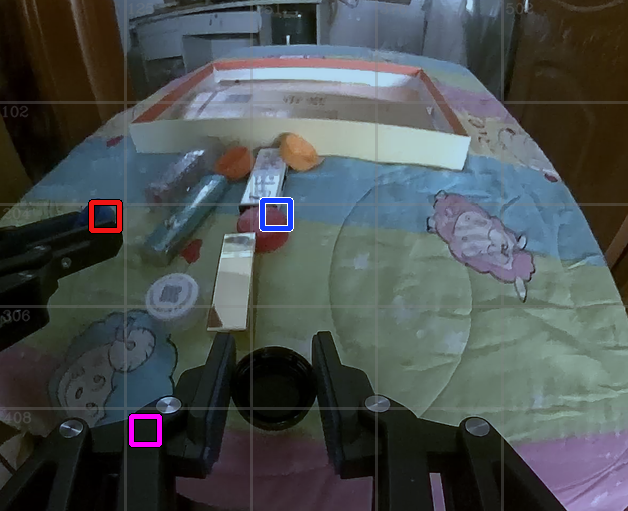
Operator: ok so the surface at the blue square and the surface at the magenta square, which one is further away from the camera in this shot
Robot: surface at the blue square
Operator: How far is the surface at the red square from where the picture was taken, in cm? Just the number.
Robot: 14.3
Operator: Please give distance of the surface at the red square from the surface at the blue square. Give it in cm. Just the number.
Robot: 9.6
